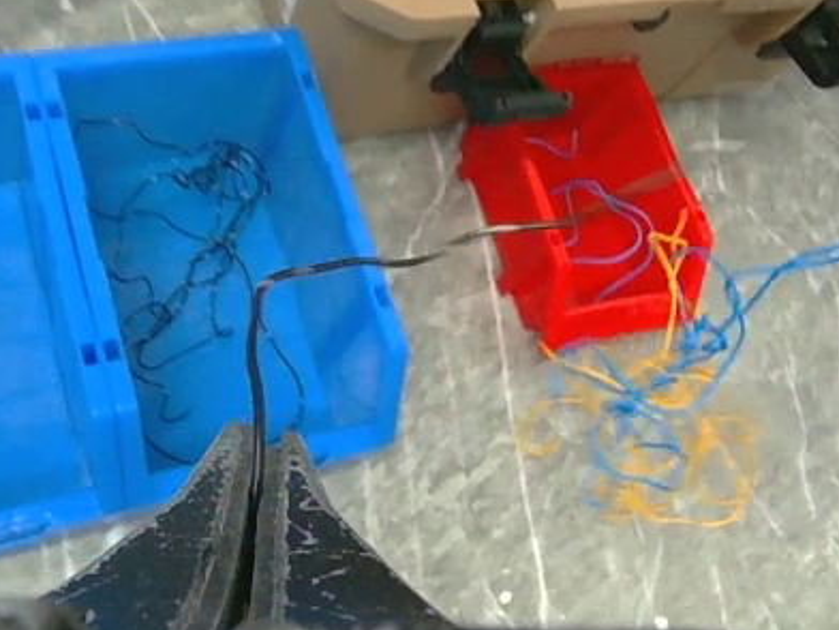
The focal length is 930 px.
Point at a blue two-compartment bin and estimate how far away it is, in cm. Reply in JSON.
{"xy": [9, 219], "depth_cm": 56.5}
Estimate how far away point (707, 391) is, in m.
0.649
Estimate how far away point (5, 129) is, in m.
0.520
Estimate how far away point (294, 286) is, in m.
0.592
